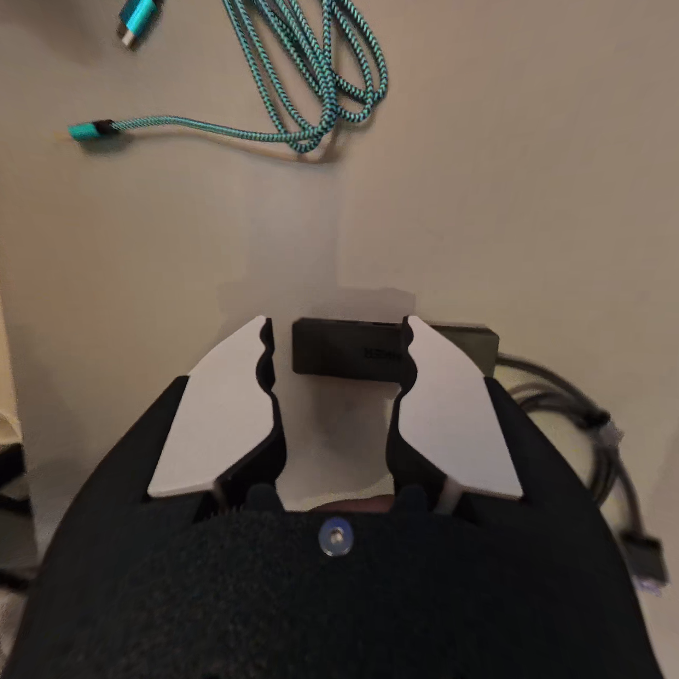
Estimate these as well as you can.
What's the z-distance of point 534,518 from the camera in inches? about 2.2 in
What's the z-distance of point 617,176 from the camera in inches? about 5.0 in
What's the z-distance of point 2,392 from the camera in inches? about 11.9 in
